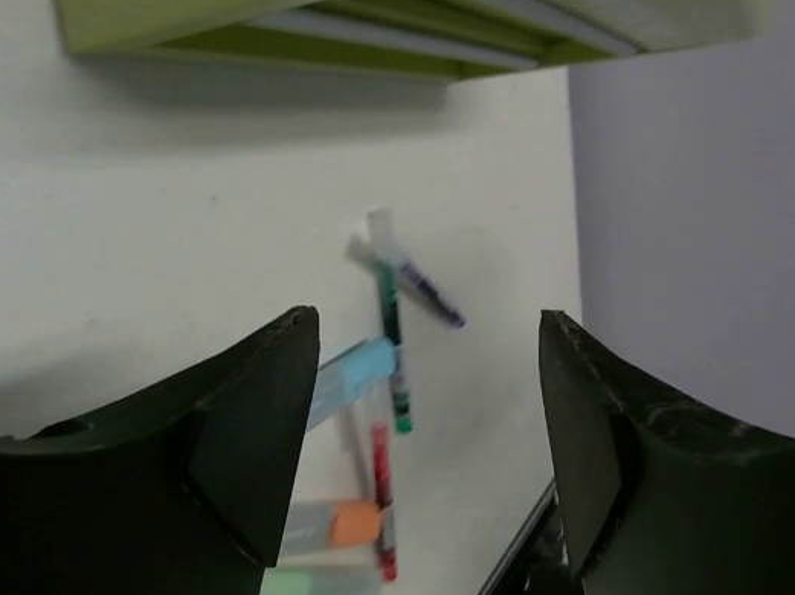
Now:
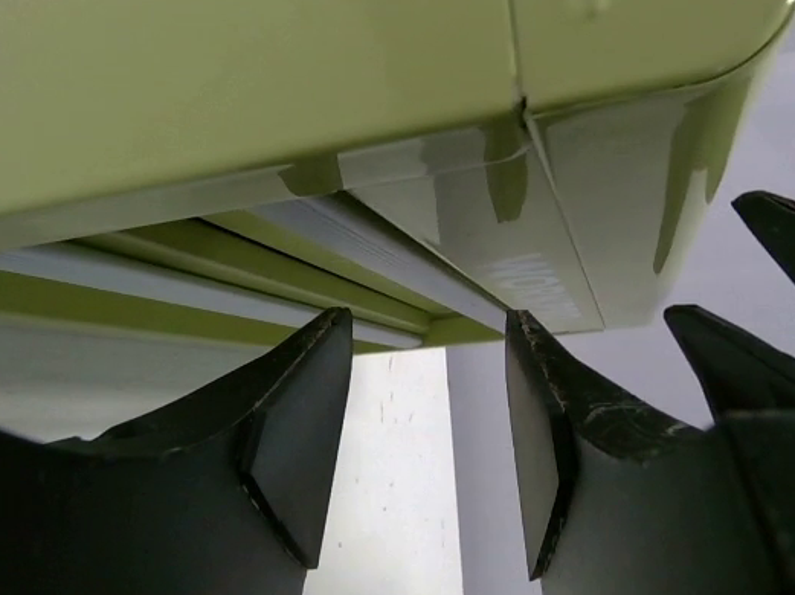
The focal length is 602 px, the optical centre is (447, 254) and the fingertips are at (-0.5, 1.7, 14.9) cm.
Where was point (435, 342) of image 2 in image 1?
[551, 63]
